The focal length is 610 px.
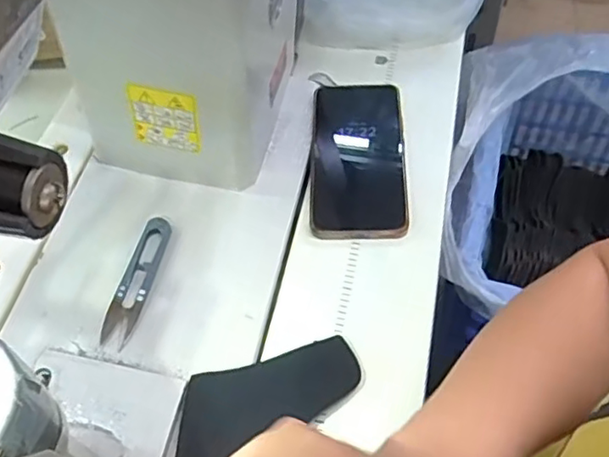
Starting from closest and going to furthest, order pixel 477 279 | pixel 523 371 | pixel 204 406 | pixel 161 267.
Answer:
pixel 523 371
pixel 204 406
pixel 161 267
pixel 477 279

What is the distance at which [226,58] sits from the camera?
1.299 feet

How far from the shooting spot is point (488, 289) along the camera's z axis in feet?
2.042

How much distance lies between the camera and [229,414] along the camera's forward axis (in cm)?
39.5

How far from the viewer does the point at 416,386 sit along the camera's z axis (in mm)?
452

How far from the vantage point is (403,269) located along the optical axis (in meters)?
0.465

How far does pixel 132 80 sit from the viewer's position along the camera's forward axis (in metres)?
0.413

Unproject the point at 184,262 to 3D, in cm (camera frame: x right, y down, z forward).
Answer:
(-9.0, 2.5, 45.8)

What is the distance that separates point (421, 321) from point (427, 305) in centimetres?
1.3

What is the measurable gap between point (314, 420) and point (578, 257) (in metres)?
0.200

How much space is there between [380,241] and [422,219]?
0.119 feet

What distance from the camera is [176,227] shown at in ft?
1.544

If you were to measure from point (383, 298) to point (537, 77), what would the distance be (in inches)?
15.97

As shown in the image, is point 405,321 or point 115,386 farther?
point 405,321

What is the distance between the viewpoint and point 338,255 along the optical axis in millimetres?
472

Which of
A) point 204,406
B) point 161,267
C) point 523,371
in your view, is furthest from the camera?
point 161,267

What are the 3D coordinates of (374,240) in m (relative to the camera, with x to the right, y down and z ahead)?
(0.053, 0.009, 0.468)

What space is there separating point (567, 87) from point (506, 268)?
26.0cm

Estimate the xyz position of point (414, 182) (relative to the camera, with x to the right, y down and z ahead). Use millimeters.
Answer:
(85, -36, 471)

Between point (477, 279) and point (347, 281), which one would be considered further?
point (477, 279)

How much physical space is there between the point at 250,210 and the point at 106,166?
0.409 feet

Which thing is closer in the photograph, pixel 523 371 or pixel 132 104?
pixel 523 371

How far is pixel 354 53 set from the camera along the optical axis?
589 millimetres
